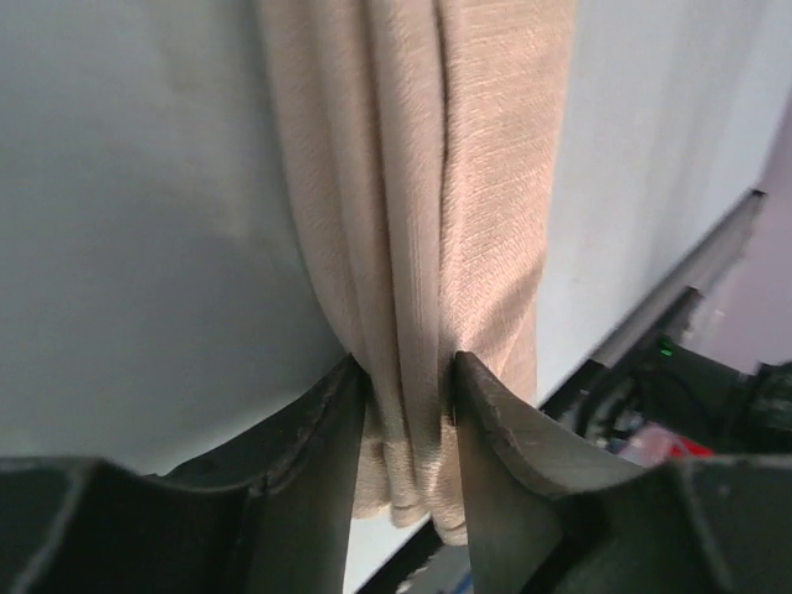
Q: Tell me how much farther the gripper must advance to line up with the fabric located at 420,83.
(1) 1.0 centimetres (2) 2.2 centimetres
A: 2
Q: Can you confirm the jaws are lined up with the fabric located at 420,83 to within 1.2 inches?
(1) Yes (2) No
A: 2
